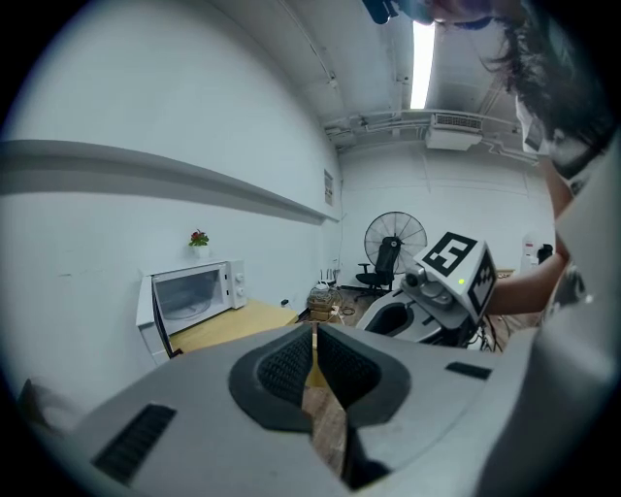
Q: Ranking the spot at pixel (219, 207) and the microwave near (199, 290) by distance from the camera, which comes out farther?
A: The spot at pixel (219, 207), by depth.
